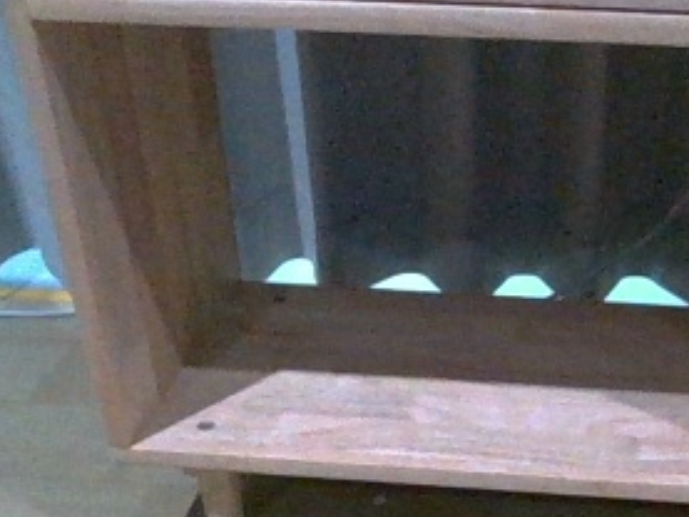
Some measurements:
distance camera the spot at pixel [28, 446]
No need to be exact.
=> 39 inches
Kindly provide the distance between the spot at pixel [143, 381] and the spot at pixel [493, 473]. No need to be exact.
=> 12 inches
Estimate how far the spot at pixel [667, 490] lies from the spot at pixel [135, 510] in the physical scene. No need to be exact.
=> 18 inches
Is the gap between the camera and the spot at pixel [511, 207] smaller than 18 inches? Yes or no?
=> no
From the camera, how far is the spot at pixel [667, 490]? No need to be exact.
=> 28 inches
